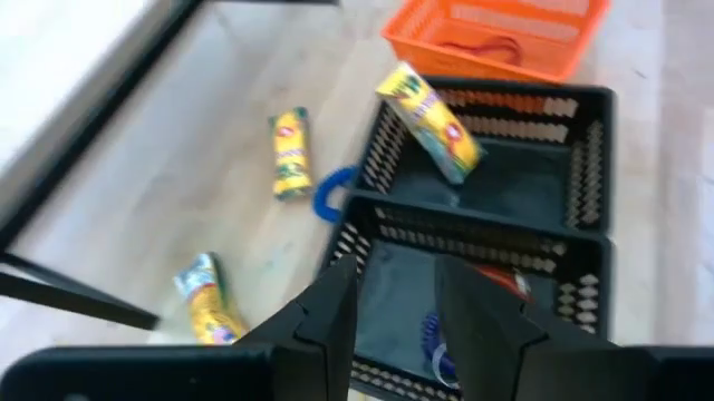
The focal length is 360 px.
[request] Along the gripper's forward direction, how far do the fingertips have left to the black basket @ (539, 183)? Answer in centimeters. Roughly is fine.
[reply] 17
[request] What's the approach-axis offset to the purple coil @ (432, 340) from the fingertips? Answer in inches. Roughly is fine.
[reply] 3
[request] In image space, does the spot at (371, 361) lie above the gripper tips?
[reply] no
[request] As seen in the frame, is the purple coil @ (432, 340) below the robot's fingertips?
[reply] yes
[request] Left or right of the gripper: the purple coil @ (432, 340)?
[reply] right
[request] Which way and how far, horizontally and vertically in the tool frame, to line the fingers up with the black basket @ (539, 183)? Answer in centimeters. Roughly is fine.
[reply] right: 13, down: 2
